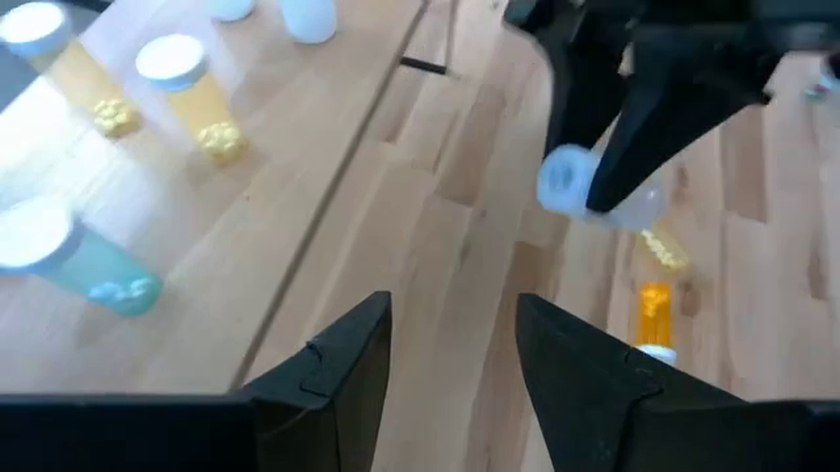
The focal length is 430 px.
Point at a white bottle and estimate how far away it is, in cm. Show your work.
Position in the image: (310, 25)
Endpoints: (285, 22), (336, 22)
Apparent span = 336 - 285 = 51 px
Actual span ≈ 3.1 cm
Depth = focal length * actual span / apparent span = 430 * 3.1 / 51 = 26.1 cm
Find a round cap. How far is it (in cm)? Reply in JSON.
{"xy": [171, 60], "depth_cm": 17.7}
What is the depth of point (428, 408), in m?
0.318
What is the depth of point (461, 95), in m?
0.451
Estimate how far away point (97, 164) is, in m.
0.226
